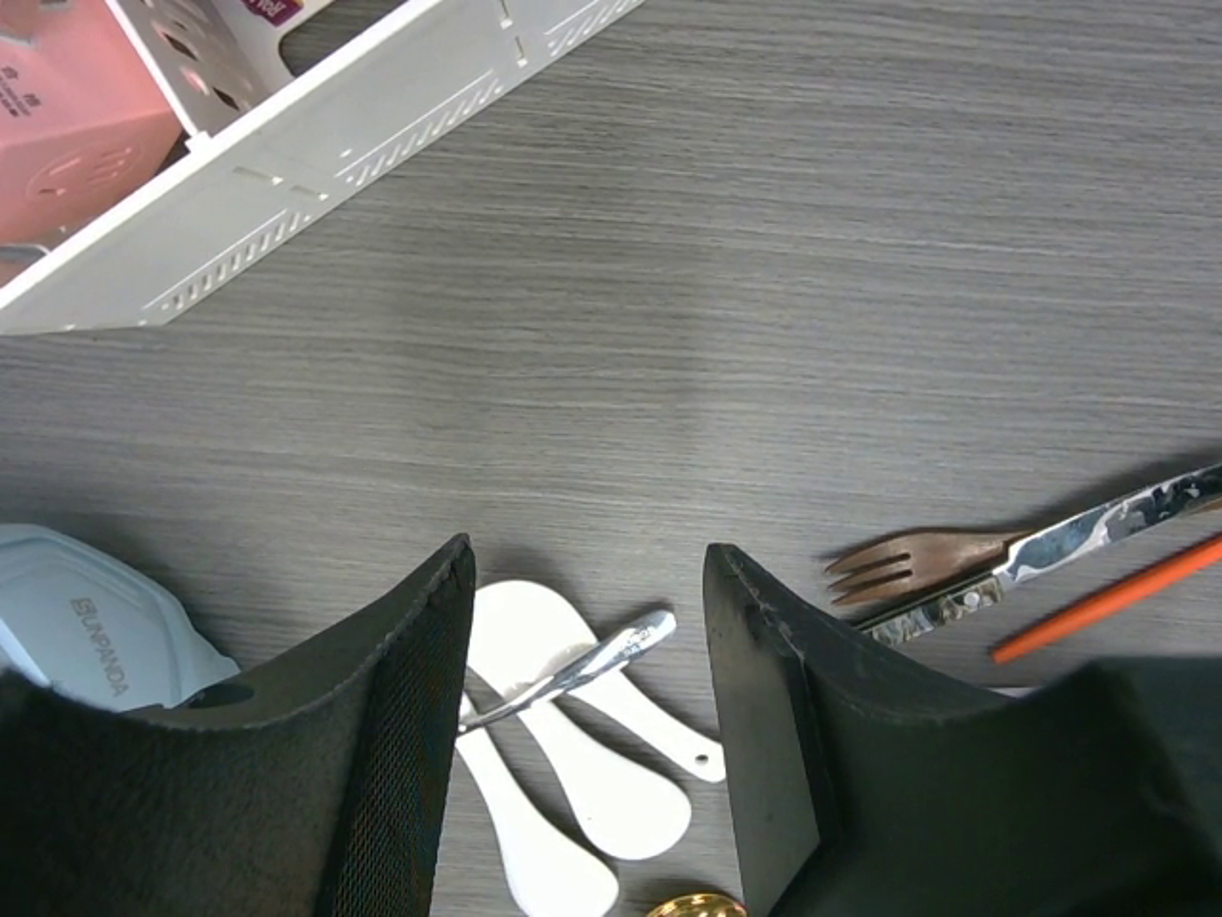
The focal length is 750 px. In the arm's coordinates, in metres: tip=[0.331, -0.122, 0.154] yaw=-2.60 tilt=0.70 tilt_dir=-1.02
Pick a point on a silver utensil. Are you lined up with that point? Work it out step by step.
Silver utensil: at (652, 629)
Going straight down, the gripper lands at: (600, 445)
Gap right in the image ~ 0.020 m
Gap up in the image ~ -0.072 m
Image right, in the arm's axes = (cos(yaw), sin(yaw)) = (cos(-2.60), sin(-2.60)) = (-0.857, -0.516)
Image up, in the arm's axes = (-sin(yaw), cos(yaw)) = (0.516, -0.857)
Move = gap right * image right + gap up * image up = 0.020 * (-0.857, -0.516) + (-0.072) * (0.516, -0.857) = (-0.054, 0.051) m
Goal = tip + move = (0.331, -0.122) + (-0.054, 0.051) = (0.277, -0.071) m
Length of the move = sqrt((-0.054)**2 + 0.051**2) = 0.074 m
Lined up (within 0.02 m)? 0.074 >= 0.02, so no
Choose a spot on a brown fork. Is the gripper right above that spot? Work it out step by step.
Brown fork: at (902, 564)
Going straight down, the gripper lands at: (600, 445)
Gap right in the image ~ 0.117 m
Gap up in the image ~ -0.046 m
Image right, in the arm's axes = (cos(yaw), sin(yaw)) = (cos(-2.60), sin(-2.60)) = (-0.857, -0.516)
Image up, in the arm's axes = (-sin(yaw), cos(yaw)) = (0.516, -0.857)
Move = gap right * image right + gap up * image up = 0.117 * (-0.857, -0.516) + (-0.046) * (0.516, -0.857) = (-0.124, -0.021) m
Goal = tip + move = (0.331, -0.122) + (-0.124, -0.021) = (0.207, -0.143) m
Length of the move = sqrt((-0.124)**2 + (-0.021)**2) = 0.126 m
Lined up (within 0.02 m)? 0.126 >= 0.02, so no
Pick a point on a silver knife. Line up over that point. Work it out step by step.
Silver knife: at (1194, 491)
Going straight down, the gripper lands at: (600, 445)
Gap right in the image ~ 0.221 m
Gap up in the image ~ -0.014 m
Image right, in the arm's axes = (cos(yaw), sin(yaw)) = (cos(-2.60), sin(-2.60)) = (-0.857, -0.516)
Image up, in the arm's axes = (-sin(yaw), cos(yaw)) = (0.516, -0.857)
Move = gap right * image right + gap up * image up = 0.221 * (-0.857, -0.516) + (-0.014) * (0.516, -0.857) = (-0.197, -0.102) m
Goal = tip + move = (0.331, -0.122) + (-0.197, -0.102) = (0.134, -0.224) m
Length of the move = sqrt((-0.197)**2 + (-0.102)**2) = 0.222 m
Lined up already (within 0.02 m)? 0.222 >= 0.02, so no
